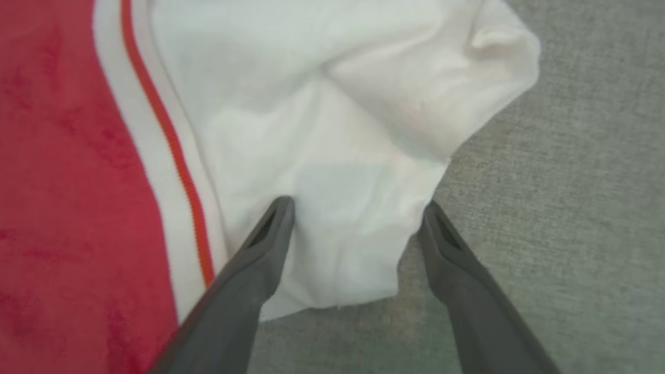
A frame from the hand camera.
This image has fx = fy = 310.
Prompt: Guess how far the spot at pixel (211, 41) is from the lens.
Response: It's 9.0 cm away.

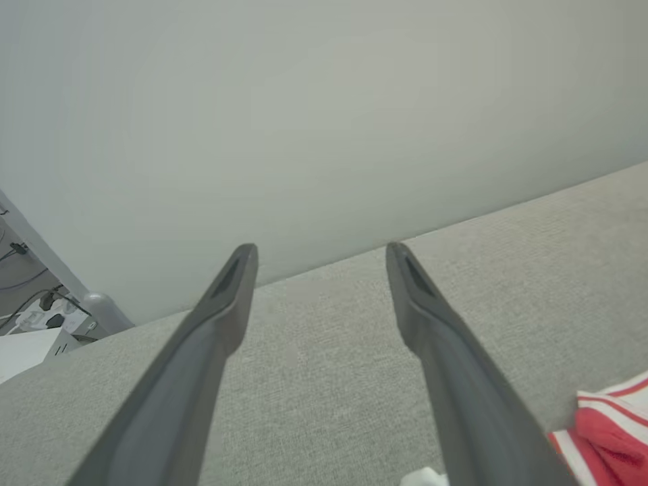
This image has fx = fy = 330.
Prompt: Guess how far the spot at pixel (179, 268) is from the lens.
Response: It's 53.9 cm away.

